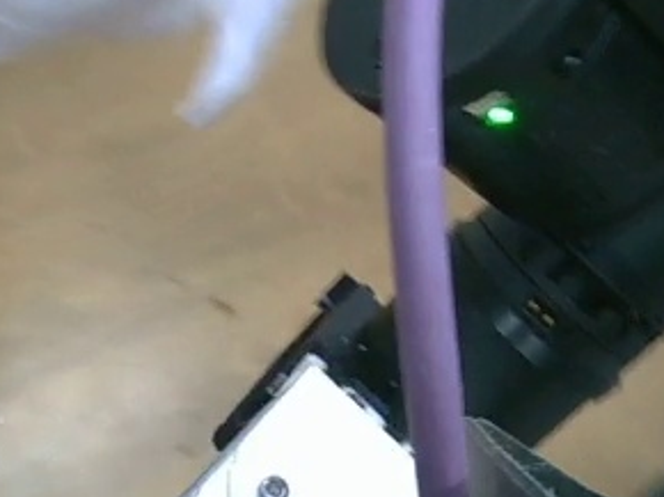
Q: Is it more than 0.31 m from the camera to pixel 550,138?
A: no
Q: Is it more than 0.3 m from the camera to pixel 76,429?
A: yes
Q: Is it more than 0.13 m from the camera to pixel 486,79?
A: yes
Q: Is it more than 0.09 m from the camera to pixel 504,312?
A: yes
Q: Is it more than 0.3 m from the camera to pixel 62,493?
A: yes
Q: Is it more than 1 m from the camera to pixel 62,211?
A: no
